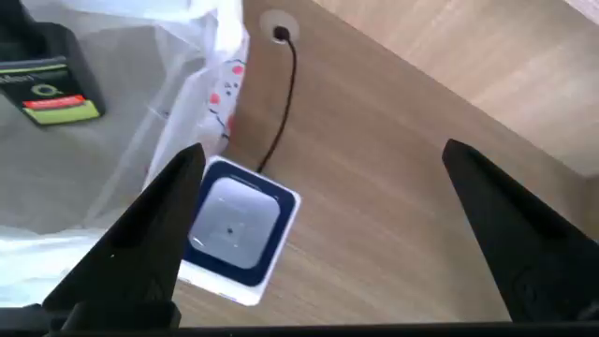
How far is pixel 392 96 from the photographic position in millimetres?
416

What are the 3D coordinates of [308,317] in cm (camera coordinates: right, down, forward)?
(1.2, 15.2, 29.9)

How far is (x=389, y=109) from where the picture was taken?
40.9 centimetres

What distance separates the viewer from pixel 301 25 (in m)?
0.410

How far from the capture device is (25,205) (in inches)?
10.53

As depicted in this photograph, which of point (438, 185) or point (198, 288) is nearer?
point (198, 288)

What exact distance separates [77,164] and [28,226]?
0.065m

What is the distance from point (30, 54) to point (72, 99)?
0.180 feet

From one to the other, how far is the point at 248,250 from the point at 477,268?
0.301 meters

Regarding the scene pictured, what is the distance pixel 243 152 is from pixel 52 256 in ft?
0.608

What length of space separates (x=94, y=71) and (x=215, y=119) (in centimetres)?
14.3

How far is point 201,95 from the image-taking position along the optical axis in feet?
0.906

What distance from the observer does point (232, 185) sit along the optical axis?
0.260 m

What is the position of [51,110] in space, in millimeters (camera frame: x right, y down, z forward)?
(-210, -46, 259)

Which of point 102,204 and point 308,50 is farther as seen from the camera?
point 308,50

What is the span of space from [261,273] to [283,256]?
0.220 ft

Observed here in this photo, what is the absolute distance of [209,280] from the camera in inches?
9.56

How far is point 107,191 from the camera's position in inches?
11.40

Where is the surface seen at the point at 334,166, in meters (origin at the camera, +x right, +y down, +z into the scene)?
(0.046, 0.001, 0.362)

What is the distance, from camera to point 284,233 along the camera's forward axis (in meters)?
0.259
